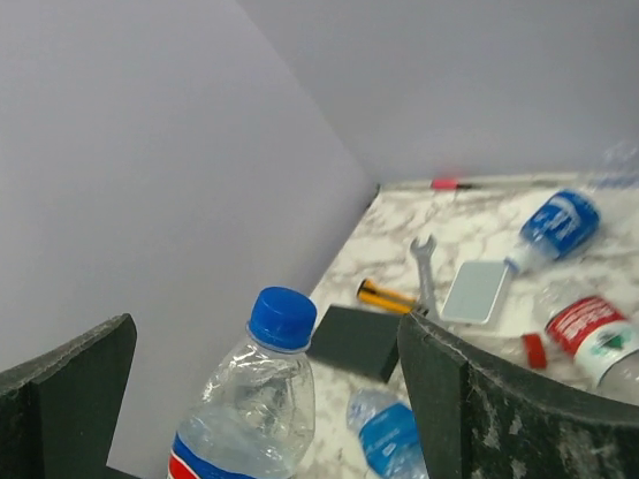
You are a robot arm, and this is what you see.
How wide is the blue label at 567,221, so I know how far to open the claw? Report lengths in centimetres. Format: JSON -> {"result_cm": 7.0}
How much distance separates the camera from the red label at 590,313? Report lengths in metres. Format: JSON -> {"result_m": 0.464}
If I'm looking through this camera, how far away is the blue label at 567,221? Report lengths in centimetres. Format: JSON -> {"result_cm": 55.5}
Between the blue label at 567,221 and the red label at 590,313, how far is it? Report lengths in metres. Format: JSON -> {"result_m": 0.143}
